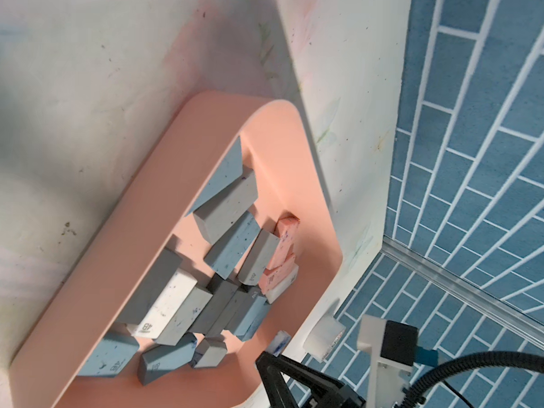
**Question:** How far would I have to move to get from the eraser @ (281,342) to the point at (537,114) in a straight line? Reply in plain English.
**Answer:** Somewhere around 323 mm.

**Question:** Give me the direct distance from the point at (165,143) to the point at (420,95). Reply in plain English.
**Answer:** approx 358 mm

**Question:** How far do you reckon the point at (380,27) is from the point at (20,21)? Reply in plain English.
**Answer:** It comes to 243 mm.

